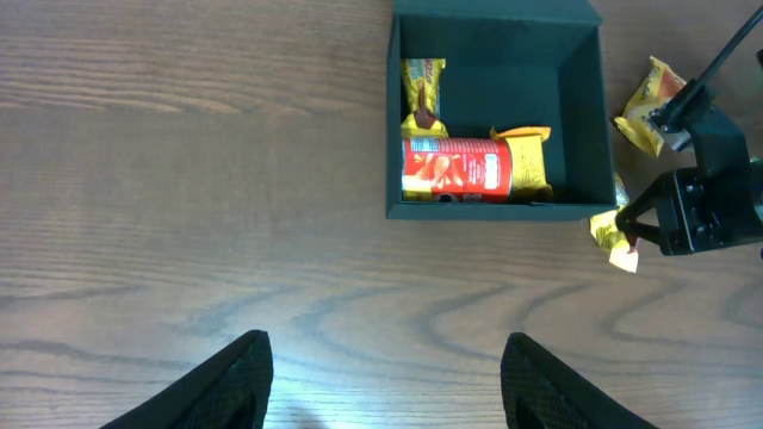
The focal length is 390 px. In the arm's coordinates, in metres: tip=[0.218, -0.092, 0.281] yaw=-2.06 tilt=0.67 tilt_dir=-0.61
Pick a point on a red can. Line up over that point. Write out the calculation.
Red can: at (457, 168)
Spot straight below the gripper: (353, 309)
Error right in the image ≈ 0.085 m
Error up in the image ≈ 0.125 m
Image right, in the arm's axes = (cos(yaw), sin(yaw)) = (cos(-2.06), sin(-2.06)) = (-0.470, -0.883)
Image up, in the arm's axes = (-sin(yaw), cos(yaw)) = (0.883, -0.470)
Move = error right × image right + error up × image up = 0.085 × (-0.470, -0.883) + 0.125 × (0.883, -0.470) = (0.070, -0.134) m
Target = tip + move = (0.218, -0.092) + (0.070, -0.134) = (0.288, -0.226) m
Length of the move = √(0.070² + (-0.134)²) = 0.151 m
Lined up to begin with (within 0.02 m)? 0.151 ≥ 0.02, so no
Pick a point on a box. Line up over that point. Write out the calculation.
Box: at (518, 45)
Spot straight below the gripper: (353, 309)
Error right in the image ≈ 0.159 m
Error up in the image ≈ 0.267 m
Image right, in the arm's axes = (cos(yaw), sin(yaw)) = (cos(-2.06), sin(-2.06)) = (-0.470, -0.883)
Image up, in the arm's axes = (-sin(yaw), cos(yaw)) = (0.883, -0.470)
Move = error right × image right + error up × image up = 0.159 × (-0.470, -0.883) + 0.267 × (0.883, -0.470) = (0.161, -0.266) m
Target = tip + move = (0.218, -0.092) + (0.161, -0.266) = (0.379, -0.358) m
Length of the move = √(0.161² + (-0.266)²) = 0.311 m
Lined up to begin with (within 0.02 m)? 0.311 ≥ 0.02, so no
